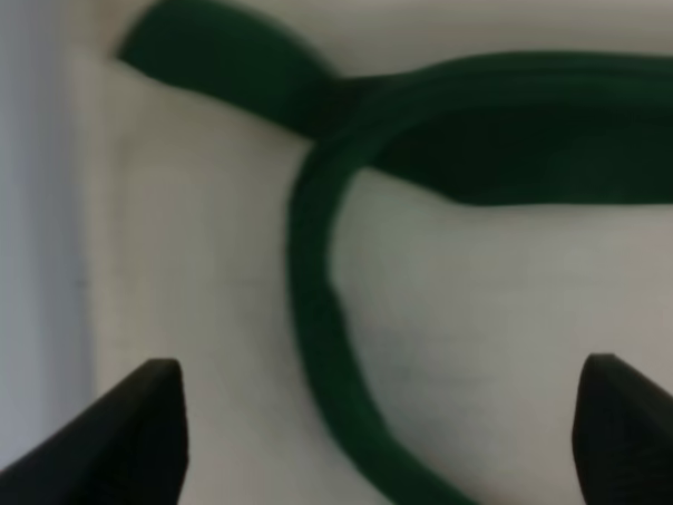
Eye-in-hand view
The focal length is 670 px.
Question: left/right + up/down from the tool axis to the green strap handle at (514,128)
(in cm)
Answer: 4.7 centimeters right / 2.3 centimeters up

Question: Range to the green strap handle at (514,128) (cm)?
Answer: ~22.1 centimeters

